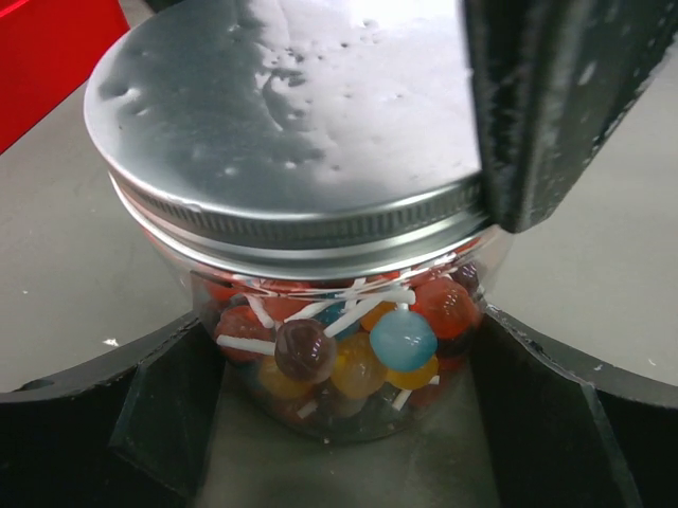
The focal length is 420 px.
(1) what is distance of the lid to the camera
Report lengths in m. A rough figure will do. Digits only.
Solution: 0.06
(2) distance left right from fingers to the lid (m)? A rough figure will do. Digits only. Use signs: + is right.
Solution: -0.01
